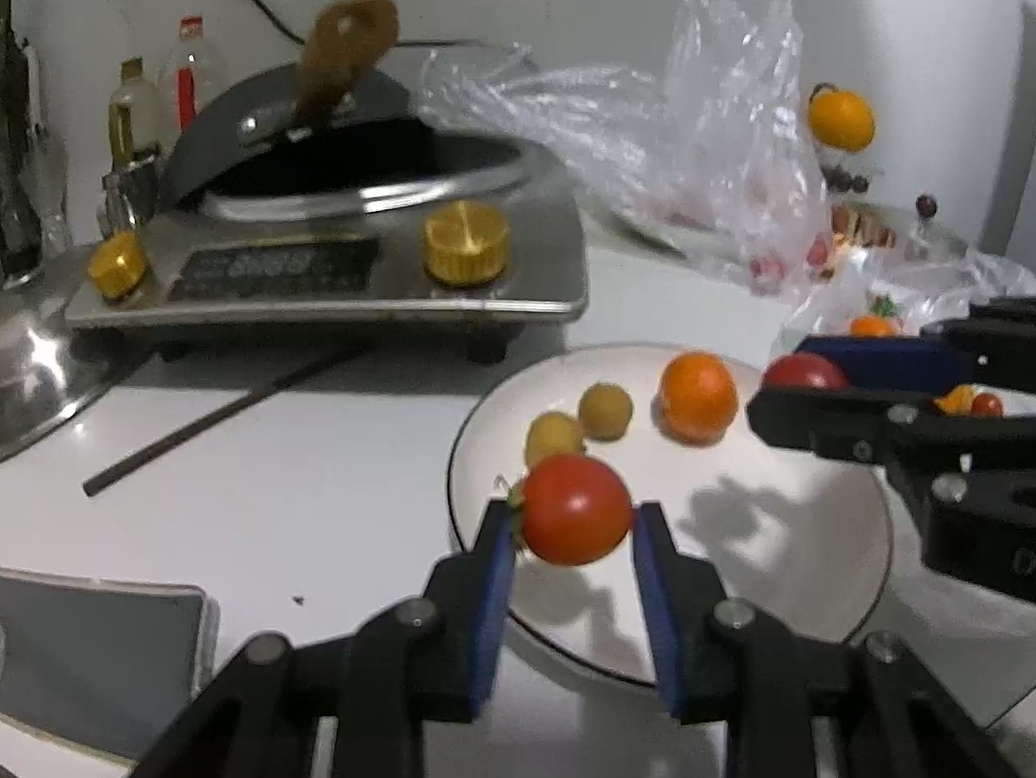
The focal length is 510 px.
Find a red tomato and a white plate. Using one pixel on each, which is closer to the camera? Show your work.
Red tomato: at (576, 511), depth ≈ 10.8 cm
White plate: at (789, 569), depth ≈ 17.8 cm
Depths: 10.8 < 17.8
Closer to the camera: red tomato
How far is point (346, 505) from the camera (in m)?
0.197
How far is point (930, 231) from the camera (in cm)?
47.4
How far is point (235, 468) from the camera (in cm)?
20.4
